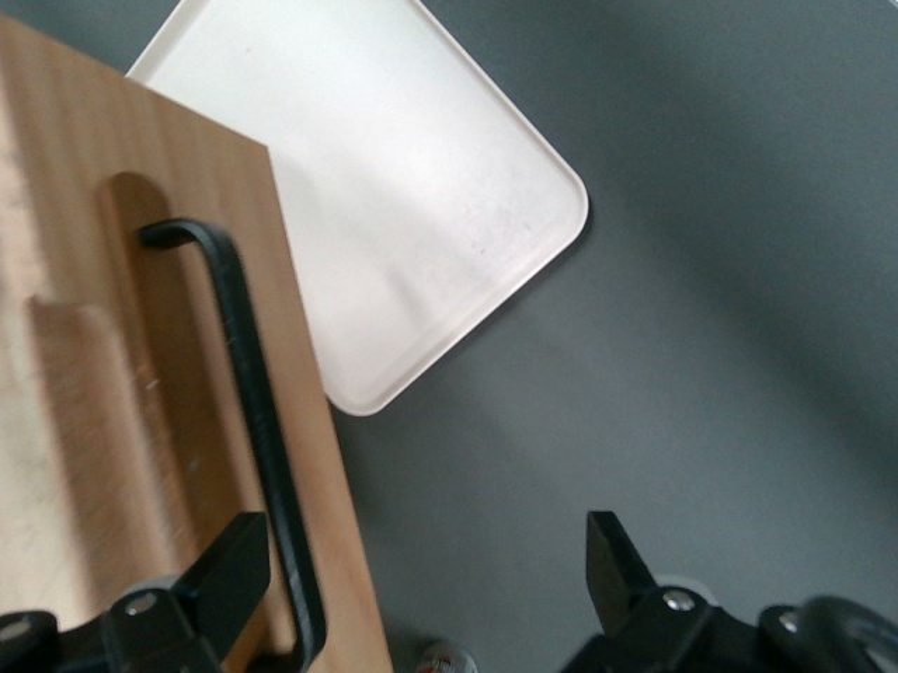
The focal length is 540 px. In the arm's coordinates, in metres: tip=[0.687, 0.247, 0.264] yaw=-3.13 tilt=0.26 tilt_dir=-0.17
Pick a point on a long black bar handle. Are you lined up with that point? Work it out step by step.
Long black bar handle: at (170, 232)
Going straight down, the gripper lands at: (536, 374)
Offset right in the picture ≈ -0.094 m
Offset up in the picture ≈ 0.089 m
Picture right, in the arm's axes = (cos(yaw), sin(yaw)) = (cos(-3.13), sin(-3.13)) = (-1.000, -0.012)
Picture up, in the arm's axes = (-sin(yaw), cos(yaw)) = (0.012, -1.000)
Move = offset right × picture right + offset up × picture up = -0.094 × (-1.000, -0.012) + 0.089 × (0.012, -1.000) = (0.095, -0.088) m
Target = tip + move = (0.687, 0.247) + (0.095, -0.088) = (0.782, 0.159) m
Distance to move = √(0.095² + (-0.088)²) = 0.129 m
Lined up (within 0.02 m)? 0.129 ≥ 0.02, so no
